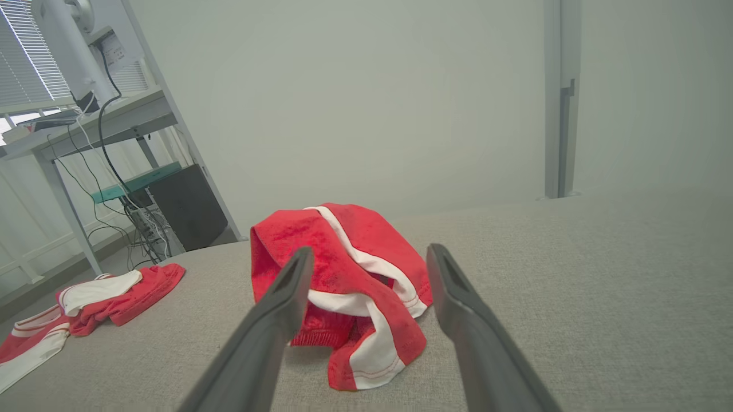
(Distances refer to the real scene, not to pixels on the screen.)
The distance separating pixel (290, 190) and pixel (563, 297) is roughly 75.3 cm.
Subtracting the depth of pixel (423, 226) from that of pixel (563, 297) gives -19.1 cm.
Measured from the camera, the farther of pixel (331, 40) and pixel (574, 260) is pixel (331, 40).
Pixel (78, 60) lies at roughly 84.5 cm from the camera.
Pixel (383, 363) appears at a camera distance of 21.0 cm.
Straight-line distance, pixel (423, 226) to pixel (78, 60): 121.2 cm.
